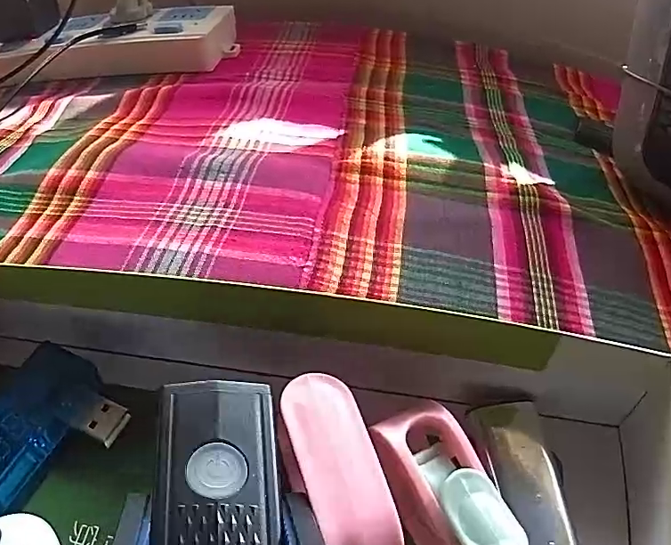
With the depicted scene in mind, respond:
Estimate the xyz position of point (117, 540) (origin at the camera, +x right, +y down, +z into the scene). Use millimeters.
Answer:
(-39, 49, 86)

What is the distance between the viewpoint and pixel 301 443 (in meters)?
0.114

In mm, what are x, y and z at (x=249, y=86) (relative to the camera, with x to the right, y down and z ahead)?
(-44, -107, 298)

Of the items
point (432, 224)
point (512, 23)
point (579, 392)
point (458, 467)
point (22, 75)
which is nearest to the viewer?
point (458, 467)

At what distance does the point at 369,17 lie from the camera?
0.425 metres

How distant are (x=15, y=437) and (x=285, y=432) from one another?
0.070 m

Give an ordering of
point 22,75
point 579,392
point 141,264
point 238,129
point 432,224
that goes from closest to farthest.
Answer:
point 579,392 < point 141,264 < point 432,224 < point 238,129 < point 22,75

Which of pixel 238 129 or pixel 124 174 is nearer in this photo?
pixel 124 174

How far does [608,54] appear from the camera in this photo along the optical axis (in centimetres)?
38.9

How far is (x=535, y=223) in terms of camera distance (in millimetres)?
225

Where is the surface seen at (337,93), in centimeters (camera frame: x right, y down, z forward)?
(0.5, -10.2, 30.3)

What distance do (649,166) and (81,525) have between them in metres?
0.281

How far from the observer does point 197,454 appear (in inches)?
4.18

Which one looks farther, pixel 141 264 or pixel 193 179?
pixel 193 179

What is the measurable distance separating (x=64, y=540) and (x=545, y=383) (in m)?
0.133

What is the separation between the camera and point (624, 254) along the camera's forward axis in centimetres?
21.8

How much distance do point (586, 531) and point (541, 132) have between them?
22.8 centimetres

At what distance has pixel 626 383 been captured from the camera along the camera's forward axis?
0.446 ft

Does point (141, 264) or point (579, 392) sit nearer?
point (579, 392)

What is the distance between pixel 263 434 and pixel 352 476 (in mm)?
21

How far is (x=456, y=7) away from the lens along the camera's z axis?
402 millimetres

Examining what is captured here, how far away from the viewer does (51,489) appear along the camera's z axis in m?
0.121

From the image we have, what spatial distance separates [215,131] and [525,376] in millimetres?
190
